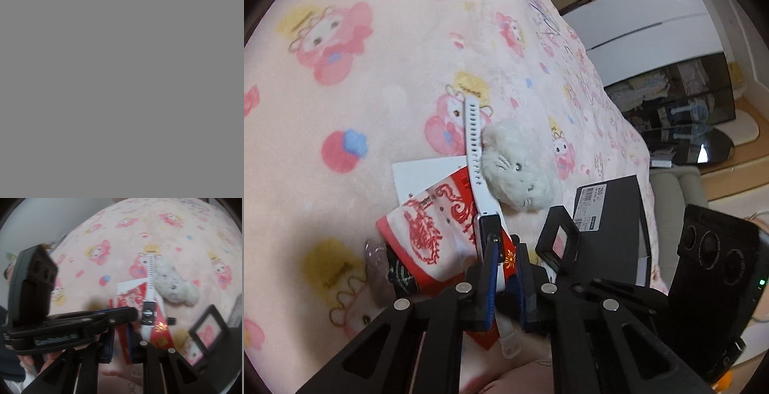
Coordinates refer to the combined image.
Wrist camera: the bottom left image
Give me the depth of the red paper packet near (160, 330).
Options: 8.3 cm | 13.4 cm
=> 13.4 cm
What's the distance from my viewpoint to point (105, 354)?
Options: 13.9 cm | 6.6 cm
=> 6.6 cm
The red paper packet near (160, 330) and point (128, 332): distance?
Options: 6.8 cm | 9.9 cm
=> 6.8 cm
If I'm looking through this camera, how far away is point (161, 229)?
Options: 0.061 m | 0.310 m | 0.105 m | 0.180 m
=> 0.180 m
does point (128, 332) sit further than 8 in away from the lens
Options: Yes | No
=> No
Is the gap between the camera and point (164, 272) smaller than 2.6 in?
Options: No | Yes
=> No
